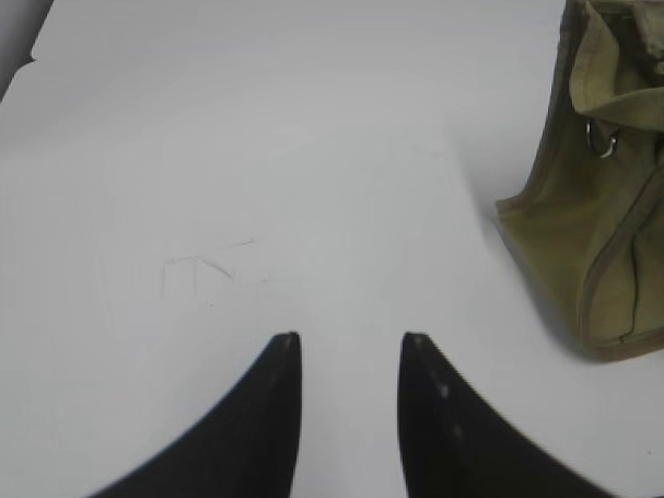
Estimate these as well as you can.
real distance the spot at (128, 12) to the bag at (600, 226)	63.2 cm
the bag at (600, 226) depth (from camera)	31.2 cm
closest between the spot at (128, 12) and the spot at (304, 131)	the spot at (304, 131)
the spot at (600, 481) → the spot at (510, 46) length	47.6 cm
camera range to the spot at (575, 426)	31.7 cm
